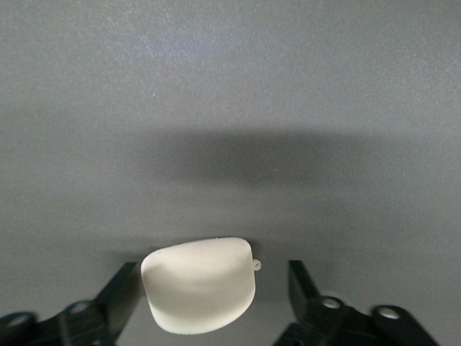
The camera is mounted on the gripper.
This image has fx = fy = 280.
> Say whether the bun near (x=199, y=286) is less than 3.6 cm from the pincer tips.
Yes
